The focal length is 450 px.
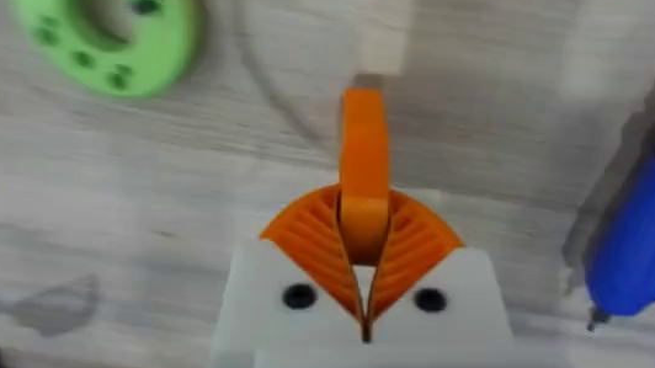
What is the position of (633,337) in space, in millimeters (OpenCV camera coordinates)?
(224, 113, 317)

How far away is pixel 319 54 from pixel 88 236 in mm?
224

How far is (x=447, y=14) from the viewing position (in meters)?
0.222

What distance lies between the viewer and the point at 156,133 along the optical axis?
28.4 centimetres

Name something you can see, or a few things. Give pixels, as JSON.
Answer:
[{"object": "narrow wedge", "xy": [363, 150]}]

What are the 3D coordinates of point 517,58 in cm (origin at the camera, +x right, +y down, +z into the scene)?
(9.9, -6.6, 22.9)

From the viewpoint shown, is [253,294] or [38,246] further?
[38,246]

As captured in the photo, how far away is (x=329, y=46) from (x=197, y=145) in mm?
105

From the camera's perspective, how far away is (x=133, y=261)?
347 millimetres

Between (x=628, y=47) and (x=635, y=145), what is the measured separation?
0.059m

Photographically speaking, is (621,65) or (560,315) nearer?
(621,65)

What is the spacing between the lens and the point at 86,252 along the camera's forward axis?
349mm

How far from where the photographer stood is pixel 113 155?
297mm

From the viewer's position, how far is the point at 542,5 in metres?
0.214

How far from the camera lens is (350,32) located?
23.4cm

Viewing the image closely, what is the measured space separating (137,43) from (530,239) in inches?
10.14

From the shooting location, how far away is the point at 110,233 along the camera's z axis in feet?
1.099
